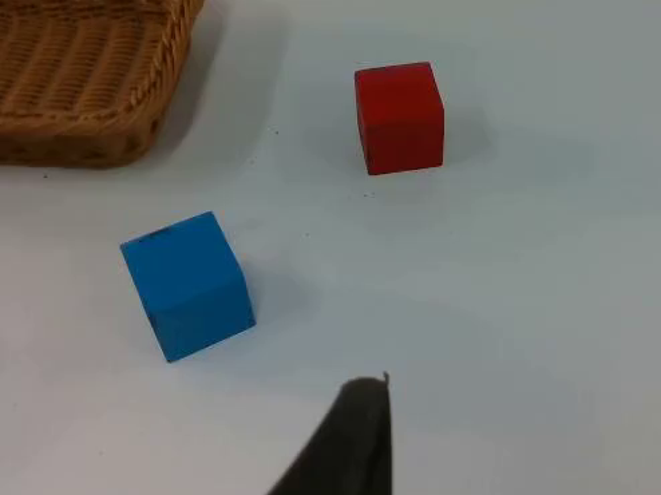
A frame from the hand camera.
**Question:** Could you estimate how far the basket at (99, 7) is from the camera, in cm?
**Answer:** Maybe 60.2 centimetres.

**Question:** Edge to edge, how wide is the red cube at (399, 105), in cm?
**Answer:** Probably around 5.1 centimetres.

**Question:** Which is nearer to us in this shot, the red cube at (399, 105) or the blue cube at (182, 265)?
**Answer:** That's the blue cube.

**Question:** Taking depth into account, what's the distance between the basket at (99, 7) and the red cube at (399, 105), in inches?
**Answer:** I get 10.3 inches.

